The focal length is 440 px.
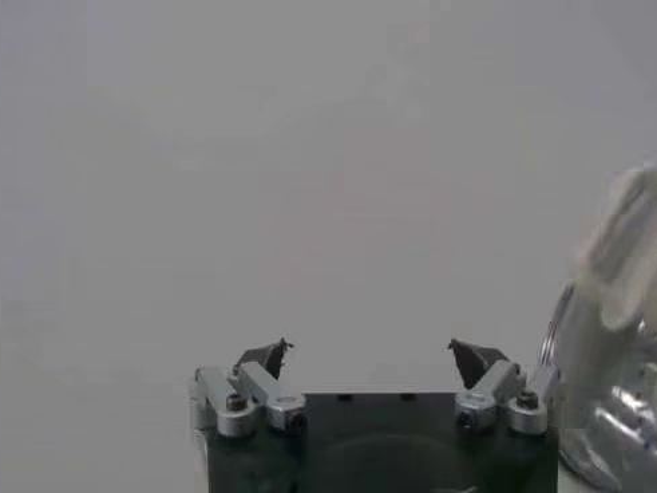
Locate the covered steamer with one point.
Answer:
[592, 335]

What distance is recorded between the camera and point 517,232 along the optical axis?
538 mm

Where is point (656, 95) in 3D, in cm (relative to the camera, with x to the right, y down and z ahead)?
(40.2, -18.4, 51.8)

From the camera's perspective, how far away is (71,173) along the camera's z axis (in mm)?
547

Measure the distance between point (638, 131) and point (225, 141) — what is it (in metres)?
0.51

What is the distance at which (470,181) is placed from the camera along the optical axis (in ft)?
1.77

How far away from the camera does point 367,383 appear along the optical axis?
0.54 metres

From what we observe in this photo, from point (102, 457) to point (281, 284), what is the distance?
0.31m

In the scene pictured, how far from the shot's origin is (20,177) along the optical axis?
0.55 m

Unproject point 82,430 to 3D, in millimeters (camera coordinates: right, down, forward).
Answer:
(-302, 226, 548)

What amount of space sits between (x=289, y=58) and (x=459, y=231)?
0.30m

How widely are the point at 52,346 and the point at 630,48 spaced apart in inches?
31.27

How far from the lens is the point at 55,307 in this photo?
1.803 feet

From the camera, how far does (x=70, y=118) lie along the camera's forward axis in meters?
0.55

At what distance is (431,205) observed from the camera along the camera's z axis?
1.785 ft
